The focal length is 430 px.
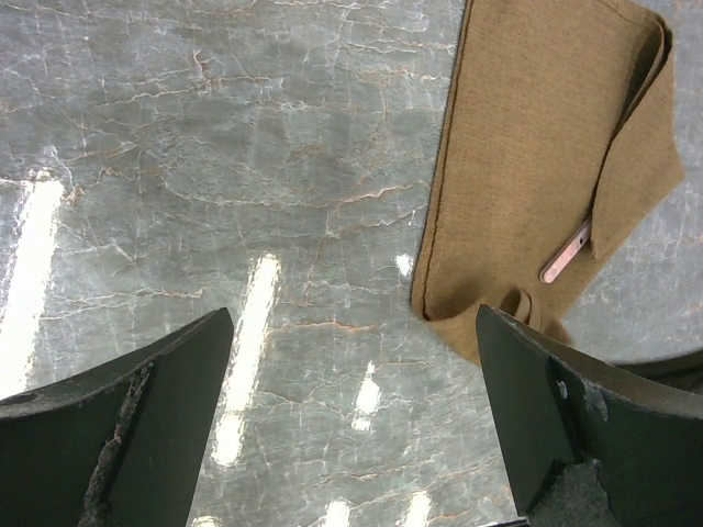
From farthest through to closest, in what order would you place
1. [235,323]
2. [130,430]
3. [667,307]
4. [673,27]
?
[667,307]
[673,27]
[235,323]
[130,430]

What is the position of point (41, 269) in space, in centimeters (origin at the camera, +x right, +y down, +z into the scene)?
(-15.7, 0.2, 21.1)

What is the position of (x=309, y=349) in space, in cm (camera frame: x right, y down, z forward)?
(-3.3, 5.8, 29.3)

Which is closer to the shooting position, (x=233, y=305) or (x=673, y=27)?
(x=233, y=305)

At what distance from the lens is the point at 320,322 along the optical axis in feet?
0.965

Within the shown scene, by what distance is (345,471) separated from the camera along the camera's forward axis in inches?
12.84

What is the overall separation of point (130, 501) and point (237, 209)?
0.623 feet

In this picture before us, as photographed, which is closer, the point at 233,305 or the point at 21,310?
the point at 21,310

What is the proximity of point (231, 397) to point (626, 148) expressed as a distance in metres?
0.432

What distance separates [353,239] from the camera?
296mm

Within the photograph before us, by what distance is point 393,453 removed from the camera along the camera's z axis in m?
0.348

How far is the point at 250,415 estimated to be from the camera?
28.0cm

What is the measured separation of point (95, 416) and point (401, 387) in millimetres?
288

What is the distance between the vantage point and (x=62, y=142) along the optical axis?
207 millimetres

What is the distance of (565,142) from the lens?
38.6cm

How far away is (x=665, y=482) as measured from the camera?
0.199 ft

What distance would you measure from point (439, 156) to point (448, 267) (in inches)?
3.39

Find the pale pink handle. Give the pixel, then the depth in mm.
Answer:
[566,260], 404 mm
